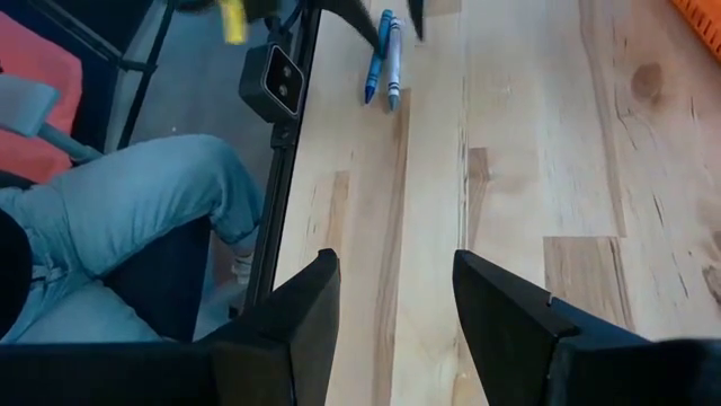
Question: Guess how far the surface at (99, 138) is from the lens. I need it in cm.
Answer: 180.8 cm.

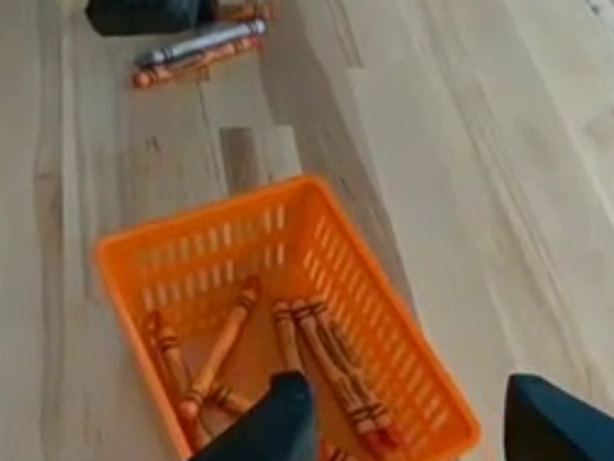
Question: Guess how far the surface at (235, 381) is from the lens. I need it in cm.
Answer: 37.2 cm.

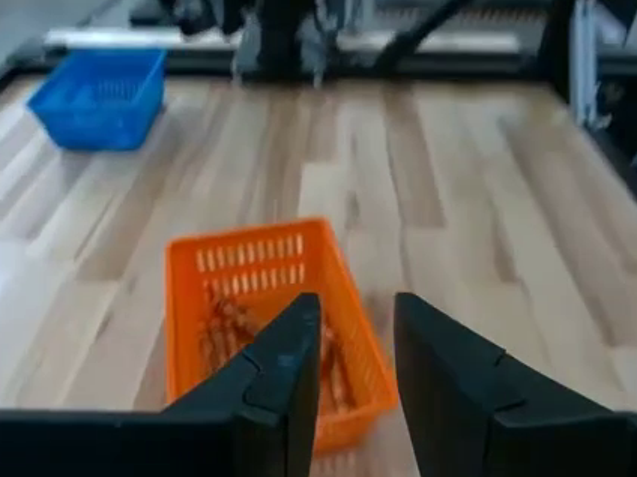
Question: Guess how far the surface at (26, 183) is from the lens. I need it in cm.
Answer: 47.8 cm.

